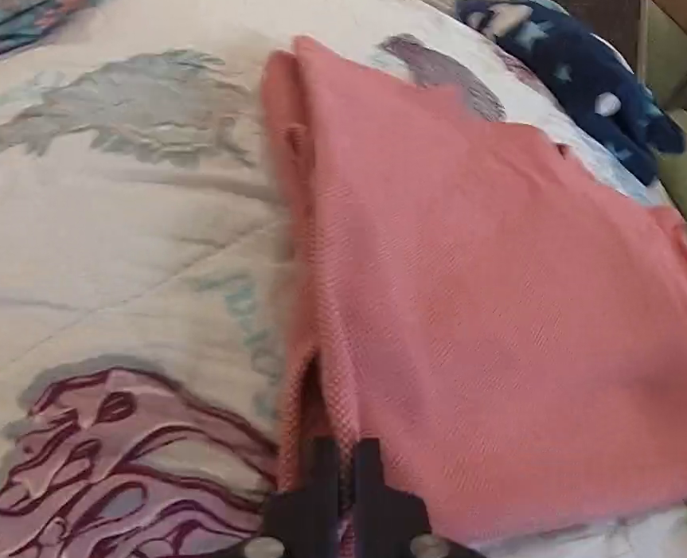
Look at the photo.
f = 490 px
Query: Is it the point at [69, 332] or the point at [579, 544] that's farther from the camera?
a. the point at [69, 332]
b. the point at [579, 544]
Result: b
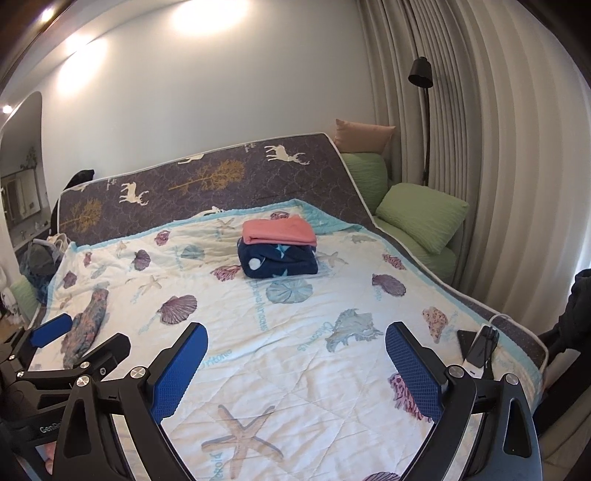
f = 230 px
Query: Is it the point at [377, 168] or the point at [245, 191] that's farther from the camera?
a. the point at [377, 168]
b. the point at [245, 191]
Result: a
